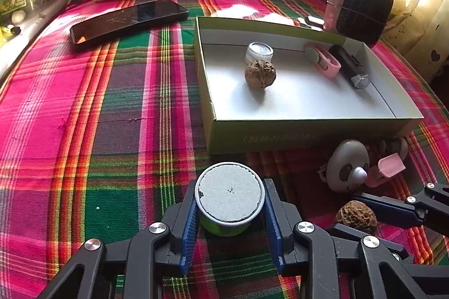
Prompt: Camera distance of the black cylinder at pixel (350, 65)? Use a full sentence.
Response: The distance from the camera to the black cylinder at pixel (350, 65) is 23.8 centimeters.

Prompt: Would the grey-white lid at pixel (228, 199) go between two walls 5.9 centimeters apart? (Y/N)
Response: Y

Prompt: Distance of the wrinkled brown walnut at pixel (260, 74) from the lens? Use a full sentence.
Response: From where the picture was taken, the wrinkled brown walnut at pixel (260, 74) is about 18.4 centimeters away.

Prompt: How far are the black phone at pixel (129, 23) and the pink clip at pixel (322, 60) from each other? Use a full sentence.
Response: The real-world distance between the black phone at pixel (129, 23) and the pink clip at pixel (322, 60) is approximately 24.2 centimeters.

